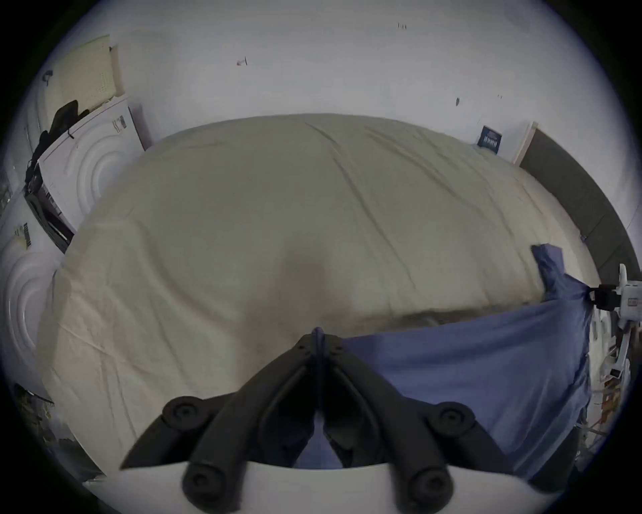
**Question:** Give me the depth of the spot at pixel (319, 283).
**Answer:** Approximately 18.6 centimeters.

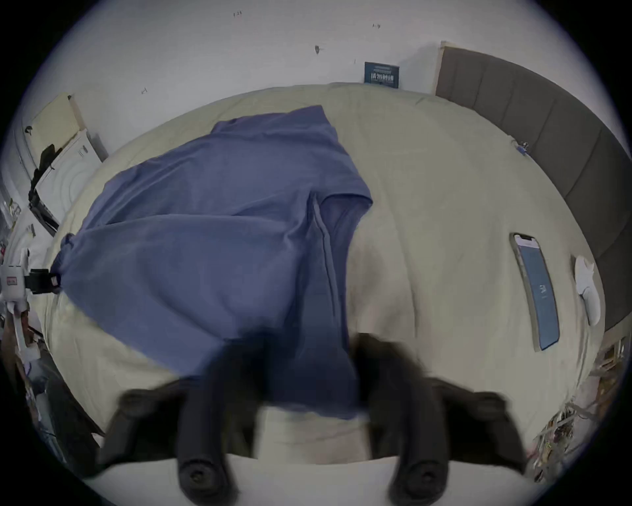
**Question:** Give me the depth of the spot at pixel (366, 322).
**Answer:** Approximately 11.6 centimeters.

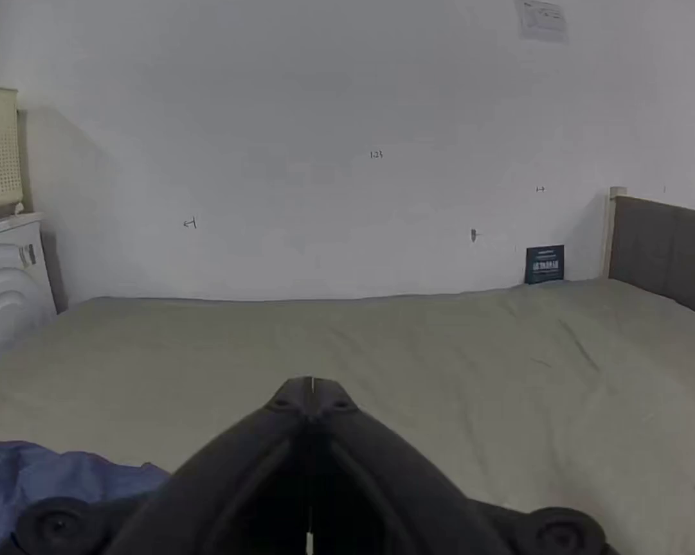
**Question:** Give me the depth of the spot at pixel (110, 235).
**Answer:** Approximately 113.4 centimeters.

